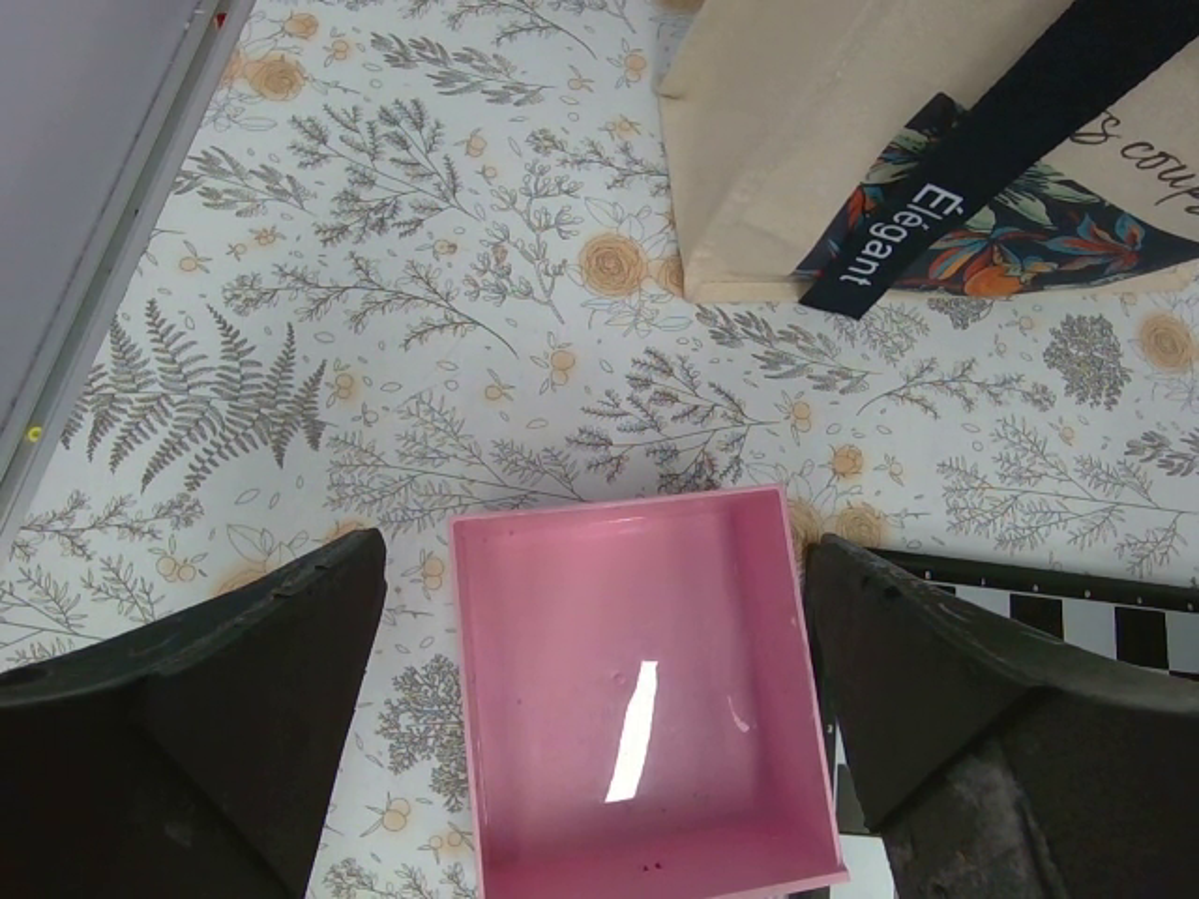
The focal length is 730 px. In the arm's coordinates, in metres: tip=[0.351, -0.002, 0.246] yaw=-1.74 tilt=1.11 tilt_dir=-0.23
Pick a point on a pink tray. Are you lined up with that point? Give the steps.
Pink tray: pixel (647, 748)
Going straight down, the gripper lands at: (534, 602)
Gap right in the picture ≈ 0.059 m
Gap up in the picture ≈ -0.070 m
Picture right, in the arm's axes = (cos(yaw), sin(yaw)) = (cos(-1.74), sin(-1.74)) = (-0.168, -0.986)
Picture up, in the arm's axes = (-sin(yaw), cos(yaw)) = (0.986, -0.168)
Move = gap right × picture right + gap up × picture up = 0.059 × (-0.168, -0.986) + (-0.070) × (0.986, -0.168) = (-0.079, -0.046) m
New position = tip + move = (0.351, -0.002) + (-0.079, -0.046) = (0.272, -0.048) m
Length of the move = √((-0.079)² + (-0.046)²) = 0.091 m
Lined up (within 0.02 m)? 0.091 ≥ 0.02, so no
